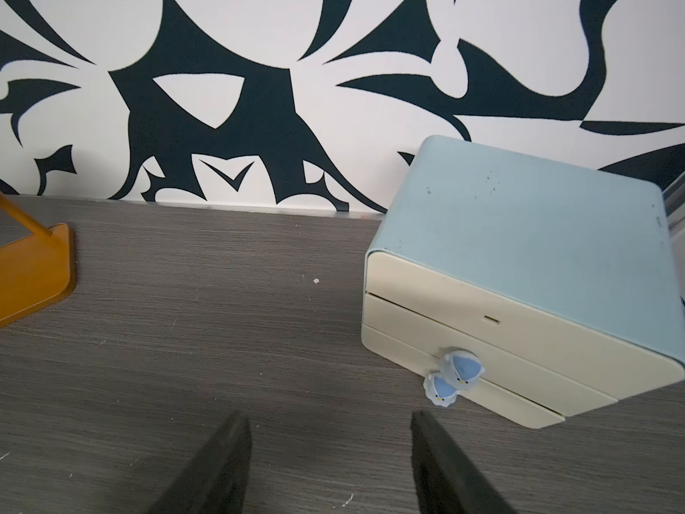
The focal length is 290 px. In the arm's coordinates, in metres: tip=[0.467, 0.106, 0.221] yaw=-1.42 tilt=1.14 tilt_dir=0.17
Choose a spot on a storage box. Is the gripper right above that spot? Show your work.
Storage box: at (520, 268)
Going straight down, the gripper lands at: (346, 476)
Error right in the picture ≈ 0.108 m
Error up in the picture ≈ 0.086 m
Picture right, in the arm's axes = (cos(yaw), sin(yaw)) = (cos(-1.42), sin(-1.42)) = (0.150, -0.989)
Picture up, in the arm's axes = (-sin(yaw), cos(yaw)) = (0.989, 0.150)
Move = error right × picture right + error up × picture up = 0.108 × (0.150, -0.989) + 0.086 × (0.989, 0.150) = (0.101, -0.094) m
Target = tip + move = (0.467, 0.106) + (0.101, -0.094) = (0.568, 0.012) m
Length of the move = √(0.101² + (-0.094)²) = 0.138 m
Lined up (within 0.02 m)? 0.138 ≥ 0.02, so no
